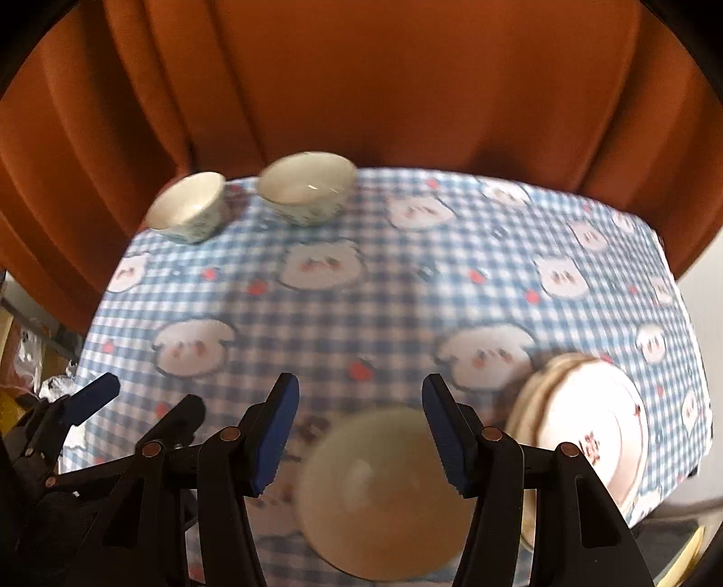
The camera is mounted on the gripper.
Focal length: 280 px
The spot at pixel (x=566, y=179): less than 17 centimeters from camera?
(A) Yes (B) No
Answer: (B) No
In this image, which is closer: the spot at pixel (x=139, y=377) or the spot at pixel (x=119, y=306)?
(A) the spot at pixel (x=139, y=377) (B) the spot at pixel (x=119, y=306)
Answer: (A) the spot at pixel (x=139, y=377)
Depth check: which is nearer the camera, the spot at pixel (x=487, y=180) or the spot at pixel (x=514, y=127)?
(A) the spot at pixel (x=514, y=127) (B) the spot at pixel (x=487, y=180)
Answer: (A) the spot at pixel (x=514, y=127)
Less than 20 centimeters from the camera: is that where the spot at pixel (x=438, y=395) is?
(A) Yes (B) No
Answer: (A) Yes
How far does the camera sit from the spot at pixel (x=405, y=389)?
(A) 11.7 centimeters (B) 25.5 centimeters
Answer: (B) 25.5 centimeters
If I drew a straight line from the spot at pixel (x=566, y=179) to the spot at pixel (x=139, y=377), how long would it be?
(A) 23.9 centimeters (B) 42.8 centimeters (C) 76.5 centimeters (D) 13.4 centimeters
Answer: (C) 76.5 centimeters
